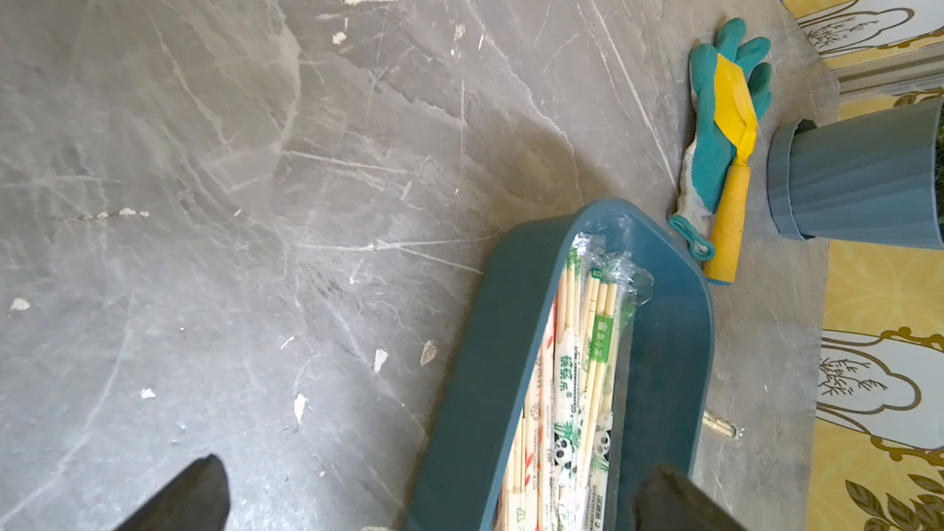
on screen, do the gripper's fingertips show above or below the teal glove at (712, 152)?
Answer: below
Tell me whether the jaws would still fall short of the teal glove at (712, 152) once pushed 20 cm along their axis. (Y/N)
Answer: Y
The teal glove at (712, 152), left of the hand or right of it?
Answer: right
